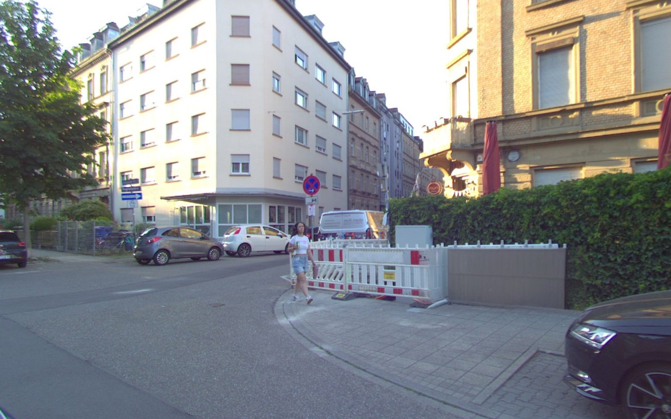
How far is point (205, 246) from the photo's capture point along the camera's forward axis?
58.8 ft

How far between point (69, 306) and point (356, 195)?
36913 mm

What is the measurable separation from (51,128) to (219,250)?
28.0 feet

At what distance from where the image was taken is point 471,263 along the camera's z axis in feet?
24.2

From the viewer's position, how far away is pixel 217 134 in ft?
88.7

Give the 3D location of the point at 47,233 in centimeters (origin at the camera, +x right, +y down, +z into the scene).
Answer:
(-1737, 141, 2662)

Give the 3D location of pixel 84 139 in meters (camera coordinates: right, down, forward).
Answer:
(-11.36, -3.11, 19.95)

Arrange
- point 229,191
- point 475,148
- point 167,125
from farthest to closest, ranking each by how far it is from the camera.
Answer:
point 167,125 → point 229,191 → point 475,148

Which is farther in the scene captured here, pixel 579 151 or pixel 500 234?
pixel 579 151

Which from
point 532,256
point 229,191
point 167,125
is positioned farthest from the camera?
point 167,125

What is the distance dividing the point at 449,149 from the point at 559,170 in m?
3.69

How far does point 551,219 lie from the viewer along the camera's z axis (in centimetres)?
746

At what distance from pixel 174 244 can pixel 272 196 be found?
1019 cm

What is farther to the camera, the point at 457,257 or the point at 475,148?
the point at 475,148

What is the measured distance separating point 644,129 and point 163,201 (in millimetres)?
26803

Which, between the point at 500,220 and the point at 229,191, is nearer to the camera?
the point at 500,220

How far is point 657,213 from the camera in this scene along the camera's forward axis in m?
6.41

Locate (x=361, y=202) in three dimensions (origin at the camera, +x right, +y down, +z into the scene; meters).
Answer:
(2.84, -0.71, 46.01)

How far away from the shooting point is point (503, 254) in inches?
287

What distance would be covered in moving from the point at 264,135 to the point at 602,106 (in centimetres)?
1917

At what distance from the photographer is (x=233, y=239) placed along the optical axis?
20.0 metres

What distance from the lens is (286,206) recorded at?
30.0 meters

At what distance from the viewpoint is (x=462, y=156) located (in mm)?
15634
